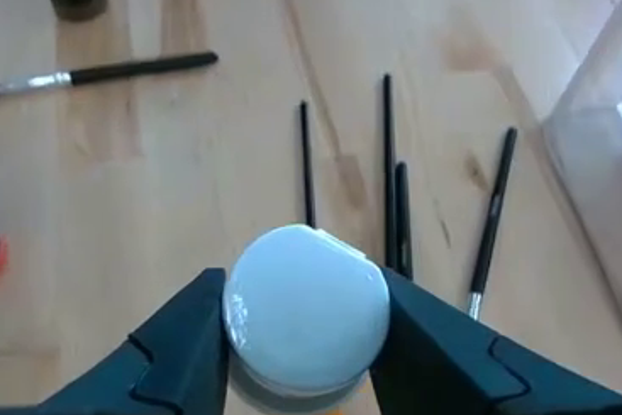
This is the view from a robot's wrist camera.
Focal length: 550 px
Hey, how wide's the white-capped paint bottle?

That'd be about 2.6 cm.

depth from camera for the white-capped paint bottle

I'd say 8.5 cm.

